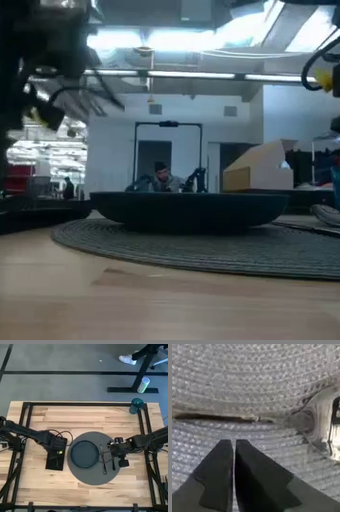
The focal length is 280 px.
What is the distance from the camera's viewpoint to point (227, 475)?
0.249 feet

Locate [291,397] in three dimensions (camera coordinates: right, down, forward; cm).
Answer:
(1.8, -1.6, 15.1)

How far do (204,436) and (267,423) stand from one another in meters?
0.033

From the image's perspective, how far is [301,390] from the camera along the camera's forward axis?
0.498 feet

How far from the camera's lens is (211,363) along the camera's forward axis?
140 mm

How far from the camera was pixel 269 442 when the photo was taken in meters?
0.150

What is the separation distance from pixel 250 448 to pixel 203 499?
3.6 centimetres

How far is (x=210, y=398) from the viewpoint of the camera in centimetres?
14.1

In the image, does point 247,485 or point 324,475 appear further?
point 324,475

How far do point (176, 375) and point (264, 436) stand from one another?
5.4 centimetres

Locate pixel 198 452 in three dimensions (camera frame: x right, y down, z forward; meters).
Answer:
(-0.029, 0.012, 0.143)

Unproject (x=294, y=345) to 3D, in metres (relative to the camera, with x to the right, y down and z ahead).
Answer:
(0.019, -0.043, 0.149)

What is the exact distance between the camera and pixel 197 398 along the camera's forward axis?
0.458 ft

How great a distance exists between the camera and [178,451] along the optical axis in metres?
0.141

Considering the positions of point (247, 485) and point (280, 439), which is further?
point (280, 439)

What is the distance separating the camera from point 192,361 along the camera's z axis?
0.450ft

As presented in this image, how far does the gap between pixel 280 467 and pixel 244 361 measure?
0.076m

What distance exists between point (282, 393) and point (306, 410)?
0.014 m

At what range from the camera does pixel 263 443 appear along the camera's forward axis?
15.0 cm

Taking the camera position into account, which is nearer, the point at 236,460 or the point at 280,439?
the point at 236,460

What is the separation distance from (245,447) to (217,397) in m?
0.053
